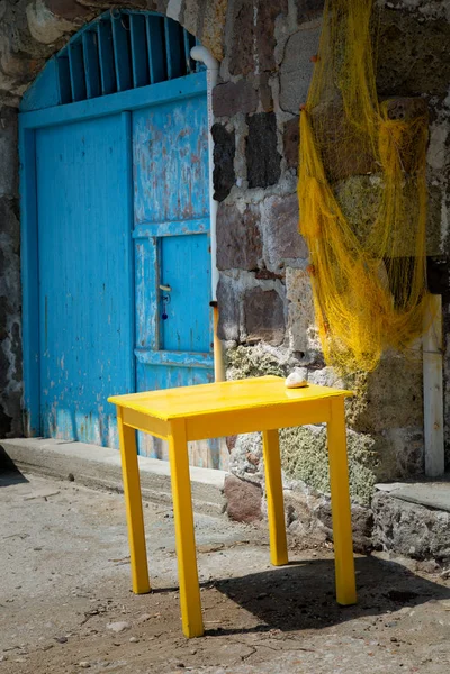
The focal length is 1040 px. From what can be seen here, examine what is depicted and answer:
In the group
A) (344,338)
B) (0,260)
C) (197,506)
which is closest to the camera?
(344,338)

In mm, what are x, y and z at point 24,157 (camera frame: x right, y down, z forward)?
(-1223, -1093, 6312)

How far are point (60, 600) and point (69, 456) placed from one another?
6.64 ft

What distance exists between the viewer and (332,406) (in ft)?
11.6

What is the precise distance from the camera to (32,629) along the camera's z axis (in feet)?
11.5

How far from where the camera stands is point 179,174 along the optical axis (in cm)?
537

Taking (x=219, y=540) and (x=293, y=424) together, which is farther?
(x=219, y=540)

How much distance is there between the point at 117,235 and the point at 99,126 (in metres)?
0.63

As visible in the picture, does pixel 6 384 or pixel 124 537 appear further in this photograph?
pixel 6 384

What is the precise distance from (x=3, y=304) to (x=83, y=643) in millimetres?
3359

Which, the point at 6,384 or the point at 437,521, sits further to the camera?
the point at 6,384

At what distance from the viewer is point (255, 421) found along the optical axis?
11.2 ft

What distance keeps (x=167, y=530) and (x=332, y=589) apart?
1.17 m

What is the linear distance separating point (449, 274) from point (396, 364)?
416 millimetres

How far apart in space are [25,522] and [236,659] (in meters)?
2.10

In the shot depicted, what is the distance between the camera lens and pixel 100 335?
5934mm

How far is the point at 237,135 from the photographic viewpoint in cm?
460

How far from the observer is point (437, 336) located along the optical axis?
13.4ft

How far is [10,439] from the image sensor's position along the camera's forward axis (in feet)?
20.8

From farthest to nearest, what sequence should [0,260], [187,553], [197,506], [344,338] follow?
[0,260]
[197,506]
[344,338]
[187,553]

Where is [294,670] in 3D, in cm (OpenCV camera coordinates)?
(20, 97, 300)

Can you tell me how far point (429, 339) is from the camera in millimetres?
4090

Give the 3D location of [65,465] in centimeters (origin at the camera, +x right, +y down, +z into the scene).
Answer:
(-89, 72, 582)
